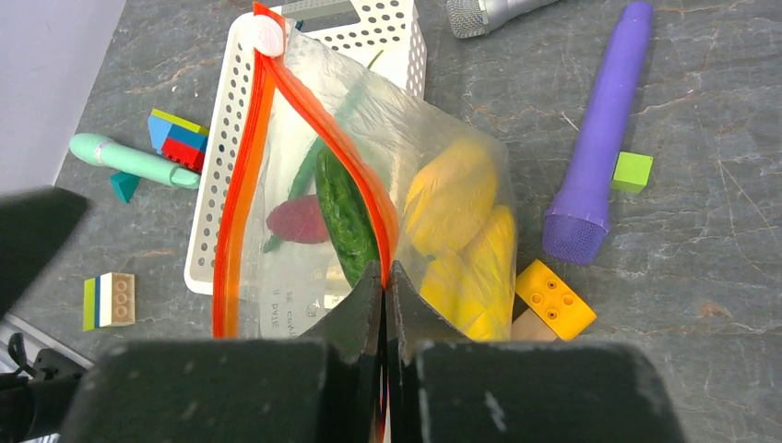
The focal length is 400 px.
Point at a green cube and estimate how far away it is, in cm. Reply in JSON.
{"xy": [633, 163], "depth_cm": 31.7}
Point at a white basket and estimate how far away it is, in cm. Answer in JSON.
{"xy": [386, 31], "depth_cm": 41.2}
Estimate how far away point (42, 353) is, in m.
0.528
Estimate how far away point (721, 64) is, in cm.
33.3
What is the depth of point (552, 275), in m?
0.310
